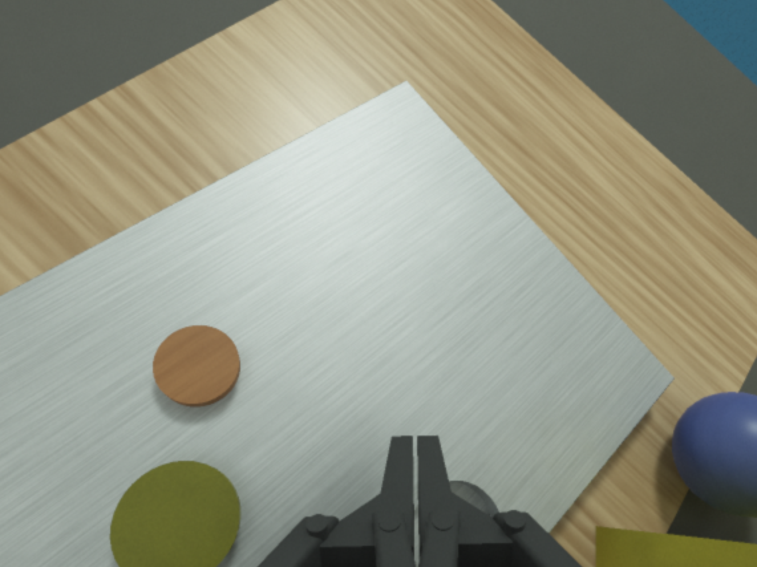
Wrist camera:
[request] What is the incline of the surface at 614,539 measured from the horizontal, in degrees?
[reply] 90
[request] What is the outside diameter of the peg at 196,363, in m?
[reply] 0.02
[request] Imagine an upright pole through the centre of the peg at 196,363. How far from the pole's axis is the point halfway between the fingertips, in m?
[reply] 0.07
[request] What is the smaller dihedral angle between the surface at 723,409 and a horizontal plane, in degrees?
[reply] 63
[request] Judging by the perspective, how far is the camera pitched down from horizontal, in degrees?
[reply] 66
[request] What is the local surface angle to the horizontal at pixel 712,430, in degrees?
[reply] 65
